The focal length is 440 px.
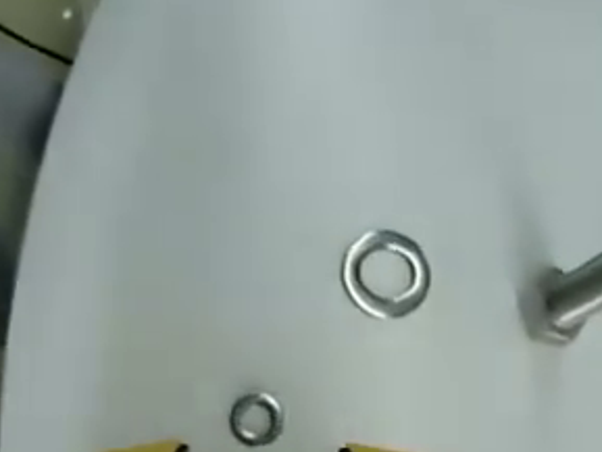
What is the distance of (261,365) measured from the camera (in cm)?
15.1

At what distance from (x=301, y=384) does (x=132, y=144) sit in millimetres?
127

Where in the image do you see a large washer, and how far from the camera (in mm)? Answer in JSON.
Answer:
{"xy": [390, 273], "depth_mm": 168}

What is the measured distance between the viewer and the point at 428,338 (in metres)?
0.158

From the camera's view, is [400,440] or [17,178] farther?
[17,178]

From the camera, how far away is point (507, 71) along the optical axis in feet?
0.736

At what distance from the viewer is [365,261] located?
0.170 metres

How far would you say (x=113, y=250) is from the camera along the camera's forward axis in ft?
0.544

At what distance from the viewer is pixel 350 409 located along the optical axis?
0.146 meters

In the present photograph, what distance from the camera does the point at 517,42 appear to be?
0.238m

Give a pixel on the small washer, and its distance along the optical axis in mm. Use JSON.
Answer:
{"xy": [255, 419], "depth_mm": 142}

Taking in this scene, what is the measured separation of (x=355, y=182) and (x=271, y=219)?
0.128 feet

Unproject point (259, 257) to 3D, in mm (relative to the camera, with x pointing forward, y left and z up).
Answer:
(168, 16, -12)

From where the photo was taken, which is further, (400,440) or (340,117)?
(340,117)

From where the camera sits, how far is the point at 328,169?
7.35 inches

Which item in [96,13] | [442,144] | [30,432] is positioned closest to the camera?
[30,432]

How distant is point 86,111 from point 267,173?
0.324ft

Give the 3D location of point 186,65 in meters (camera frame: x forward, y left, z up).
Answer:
(0.210, 0.056, 0.083)

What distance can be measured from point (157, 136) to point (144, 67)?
0.159 feet

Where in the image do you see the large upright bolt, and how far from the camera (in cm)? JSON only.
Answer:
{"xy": [596, 284], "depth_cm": 12.4}
